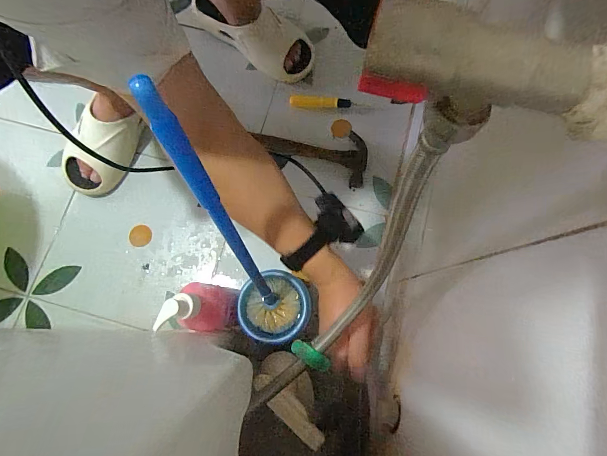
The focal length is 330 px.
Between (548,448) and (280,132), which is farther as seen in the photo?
(280,132)

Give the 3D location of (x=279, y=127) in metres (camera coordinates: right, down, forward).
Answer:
(-0.046, -0.194, 0.633)

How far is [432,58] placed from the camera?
97 mm

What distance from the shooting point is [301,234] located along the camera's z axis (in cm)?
38.5

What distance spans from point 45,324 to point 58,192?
238 mm

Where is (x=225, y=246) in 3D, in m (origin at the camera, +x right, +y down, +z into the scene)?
(-0.139, 0.033, 0.587)

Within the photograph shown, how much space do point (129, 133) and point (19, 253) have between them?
28.5 centimetres

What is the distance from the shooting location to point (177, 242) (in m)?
0.59

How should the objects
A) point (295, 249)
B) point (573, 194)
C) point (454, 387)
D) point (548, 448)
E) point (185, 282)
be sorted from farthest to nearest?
point (185, 282) → point (295, 249) → point (454, 387) → point (573, 194) → point (548, 448)

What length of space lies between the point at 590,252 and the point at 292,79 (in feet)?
1.94

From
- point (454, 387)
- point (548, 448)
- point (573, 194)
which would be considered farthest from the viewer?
point (454, 387)

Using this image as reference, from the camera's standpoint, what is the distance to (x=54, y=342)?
54.1 centimetres

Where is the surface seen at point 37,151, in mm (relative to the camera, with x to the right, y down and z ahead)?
(-506, -145, 625)

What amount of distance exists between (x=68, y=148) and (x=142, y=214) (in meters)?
0.17

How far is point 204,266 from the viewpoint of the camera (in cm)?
58.2

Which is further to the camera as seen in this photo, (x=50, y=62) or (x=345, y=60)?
(x=345, y=60)

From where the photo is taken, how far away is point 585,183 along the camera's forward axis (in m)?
0.16

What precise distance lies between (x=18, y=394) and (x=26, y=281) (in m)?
0.20

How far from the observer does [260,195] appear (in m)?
0.37

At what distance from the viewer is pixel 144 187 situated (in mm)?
603

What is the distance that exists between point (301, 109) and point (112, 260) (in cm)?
44.4

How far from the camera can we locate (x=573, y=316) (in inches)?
5.96

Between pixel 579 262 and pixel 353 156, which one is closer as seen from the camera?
pixel 579 262
